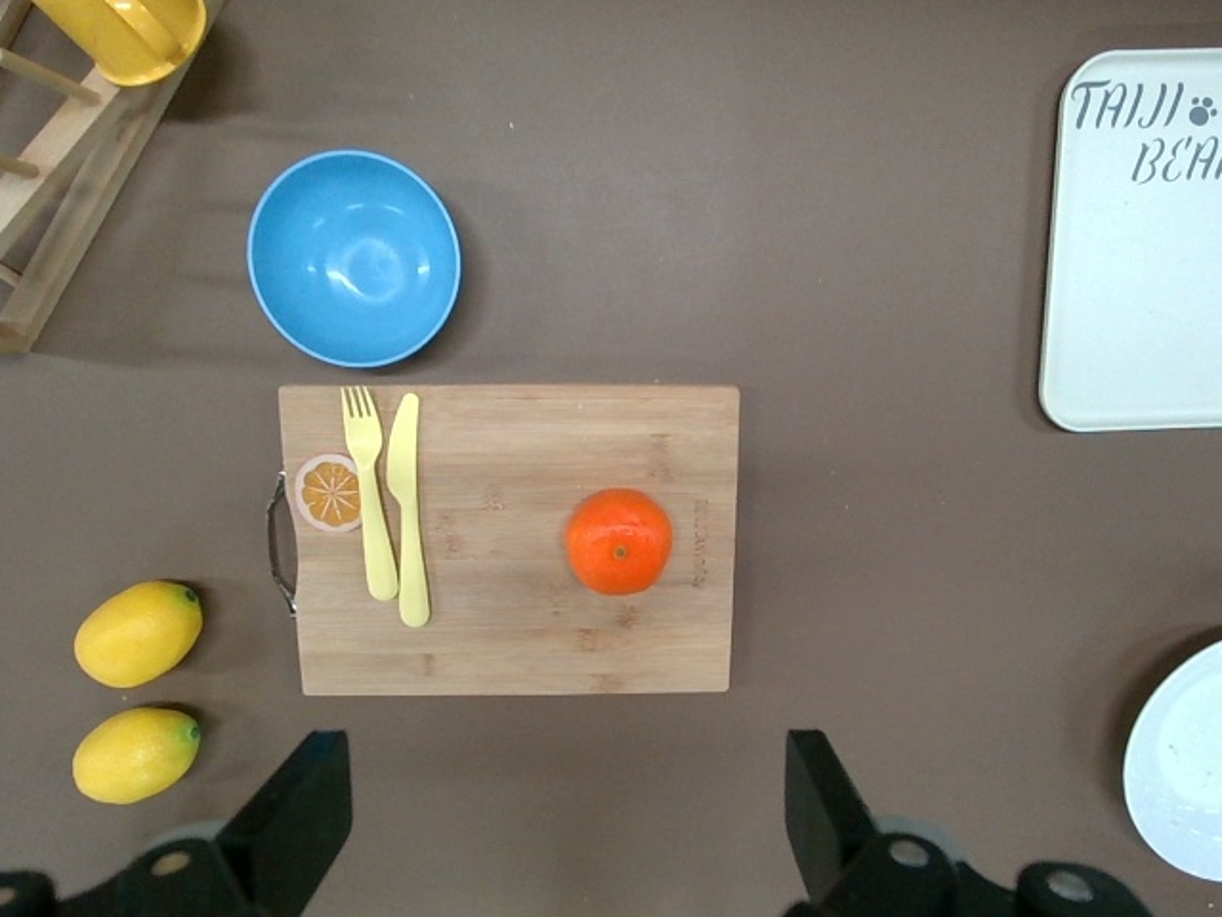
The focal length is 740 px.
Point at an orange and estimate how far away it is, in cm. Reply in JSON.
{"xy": [617, 535], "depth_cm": 48.4}
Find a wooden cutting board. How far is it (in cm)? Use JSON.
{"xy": [510, 453], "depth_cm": 53.2}
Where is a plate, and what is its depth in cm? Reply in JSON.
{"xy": [1173, 755], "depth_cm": 59.7}
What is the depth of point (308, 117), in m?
0.497
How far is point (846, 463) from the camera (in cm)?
55.6
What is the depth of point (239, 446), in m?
0.535
